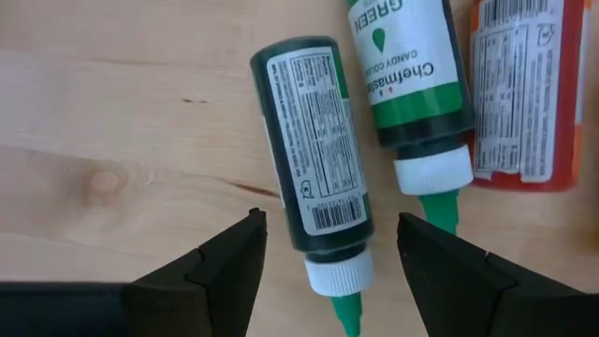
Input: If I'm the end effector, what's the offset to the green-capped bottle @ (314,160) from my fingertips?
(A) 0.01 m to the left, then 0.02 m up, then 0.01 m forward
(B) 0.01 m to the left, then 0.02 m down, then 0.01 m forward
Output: A
